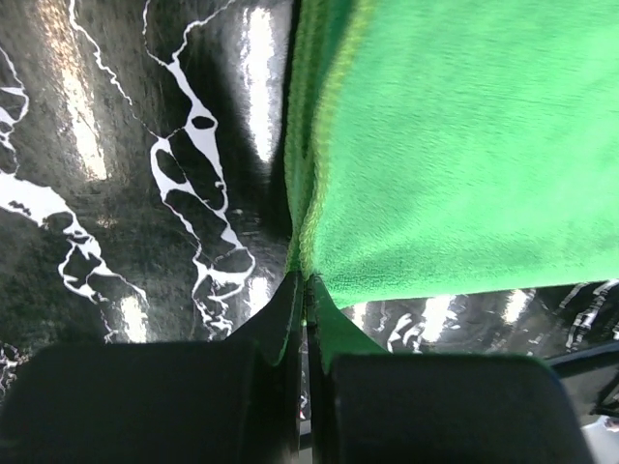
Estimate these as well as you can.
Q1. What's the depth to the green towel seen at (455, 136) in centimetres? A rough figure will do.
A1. 16 centimetres

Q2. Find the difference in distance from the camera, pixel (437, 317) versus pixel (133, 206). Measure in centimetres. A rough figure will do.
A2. 10 centimetres

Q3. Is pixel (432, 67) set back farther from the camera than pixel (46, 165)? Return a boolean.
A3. true

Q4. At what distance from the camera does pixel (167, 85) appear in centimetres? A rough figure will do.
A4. 12 centimetres

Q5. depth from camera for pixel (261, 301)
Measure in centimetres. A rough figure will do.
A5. 18 centimetres

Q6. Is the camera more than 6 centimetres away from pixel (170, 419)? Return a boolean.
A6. false

